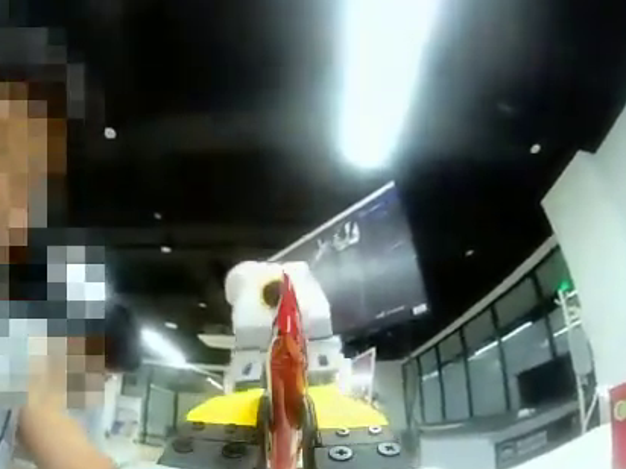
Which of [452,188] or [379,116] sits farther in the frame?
[452,188]

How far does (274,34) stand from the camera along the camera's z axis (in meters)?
1.483

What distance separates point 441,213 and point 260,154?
1655mm

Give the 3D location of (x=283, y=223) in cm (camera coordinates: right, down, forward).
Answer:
(-25.5, -9.1, 276.7)

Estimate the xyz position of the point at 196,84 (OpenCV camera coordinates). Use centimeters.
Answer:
(-68.0, -91.1, 168.5)

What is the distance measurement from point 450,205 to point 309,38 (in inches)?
72.42

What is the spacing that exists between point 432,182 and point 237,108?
1.566 metres

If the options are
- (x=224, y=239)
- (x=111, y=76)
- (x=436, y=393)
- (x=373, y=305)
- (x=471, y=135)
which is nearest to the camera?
(x=373, y=305)

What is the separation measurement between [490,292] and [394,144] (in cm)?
301.6

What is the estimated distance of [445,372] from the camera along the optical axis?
4976 mm

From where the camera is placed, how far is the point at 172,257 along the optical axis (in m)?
3.086

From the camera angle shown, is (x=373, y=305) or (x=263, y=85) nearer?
(x=373, y=305)

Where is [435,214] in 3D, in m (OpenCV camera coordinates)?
(1.098, -0.178, 2.731)

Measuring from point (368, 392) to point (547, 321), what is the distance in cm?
359.1

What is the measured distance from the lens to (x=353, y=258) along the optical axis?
84.3 centimetres

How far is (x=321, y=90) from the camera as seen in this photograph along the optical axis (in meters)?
1.788

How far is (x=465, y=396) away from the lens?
425.8 cm

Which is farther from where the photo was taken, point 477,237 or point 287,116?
point 477,237

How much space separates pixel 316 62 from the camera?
1639mm

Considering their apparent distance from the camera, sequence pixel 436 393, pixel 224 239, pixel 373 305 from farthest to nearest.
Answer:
pixel 436 393
pixel 224 239
pixel 373 305

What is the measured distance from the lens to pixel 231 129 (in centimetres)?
198.8

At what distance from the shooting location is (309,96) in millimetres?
1821

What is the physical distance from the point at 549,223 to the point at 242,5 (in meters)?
3.461
